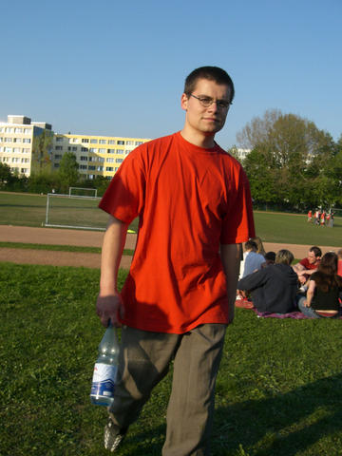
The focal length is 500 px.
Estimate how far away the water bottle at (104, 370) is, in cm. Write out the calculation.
Edges: (112, 325), (99, 405)
True span ≈ 28.7 cm
Apparent span = √((112 - 99)² + (405 - 325)²) = 81 px
Depth = focal length · true span / apparent span = 500 · 28.7 / 81 = 177.2 cm
